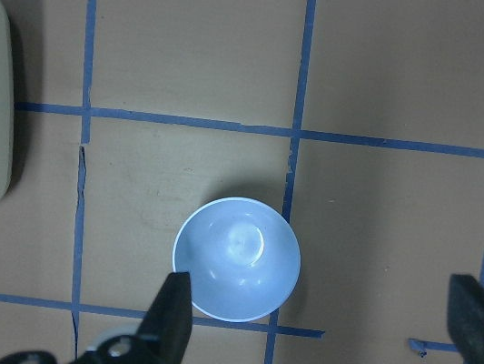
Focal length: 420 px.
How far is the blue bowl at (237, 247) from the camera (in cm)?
45.0
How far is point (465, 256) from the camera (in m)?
0.497
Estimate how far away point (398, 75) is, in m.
0.473
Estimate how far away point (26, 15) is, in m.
0.474
